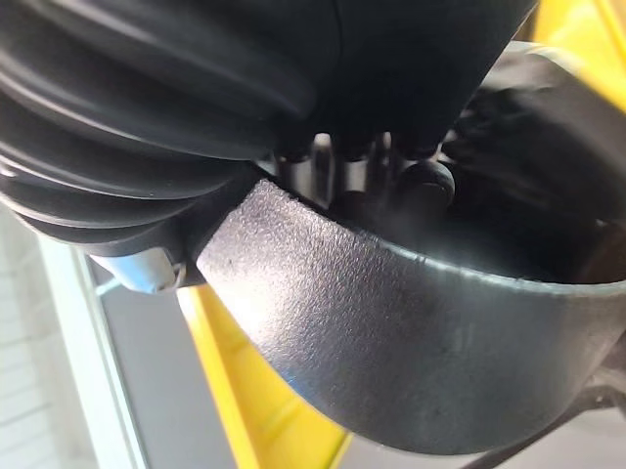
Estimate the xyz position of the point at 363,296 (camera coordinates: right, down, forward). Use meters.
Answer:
(0.014, 0.012, 0.070)

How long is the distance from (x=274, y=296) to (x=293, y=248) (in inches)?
0.57

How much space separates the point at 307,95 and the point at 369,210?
0.045m

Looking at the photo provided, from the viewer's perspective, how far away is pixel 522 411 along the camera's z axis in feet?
0.232

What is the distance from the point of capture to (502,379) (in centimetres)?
6.8

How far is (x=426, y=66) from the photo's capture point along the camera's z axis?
0.065 meters

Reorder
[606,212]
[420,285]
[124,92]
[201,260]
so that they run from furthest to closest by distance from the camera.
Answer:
[606,212] → [201,260] → [420,285] → [124,92]

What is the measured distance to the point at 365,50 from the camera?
0.061 metres

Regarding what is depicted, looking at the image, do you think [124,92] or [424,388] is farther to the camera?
[424,388]

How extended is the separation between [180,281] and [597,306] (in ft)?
0.373

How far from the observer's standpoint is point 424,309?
0.217 feet

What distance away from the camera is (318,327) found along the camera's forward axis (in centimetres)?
7.5

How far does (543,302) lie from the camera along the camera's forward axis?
0.063 meters

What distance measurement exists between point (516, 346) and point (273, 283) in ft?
0.191

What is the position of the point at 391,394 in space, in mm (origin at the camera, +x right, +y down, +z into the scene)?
(21, 36, 72)

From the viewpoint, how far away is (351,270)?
2.73 inches

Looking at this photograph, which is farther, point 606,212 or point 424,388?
point 606,212

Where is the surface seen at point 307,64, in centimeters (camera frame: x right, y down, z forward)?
(0.1, -3.6, 5.8)

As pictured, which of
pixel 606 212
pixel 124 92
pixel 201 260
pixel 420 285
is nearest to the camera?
pixel 124 92

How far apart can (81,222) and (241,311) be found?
0.143ft

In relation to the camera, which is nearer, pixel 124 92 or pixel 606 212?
pixel 124 92

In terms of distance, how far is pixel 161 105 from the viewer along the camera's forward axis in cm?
4.8

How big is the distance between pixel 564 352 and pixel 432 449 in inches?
1.53
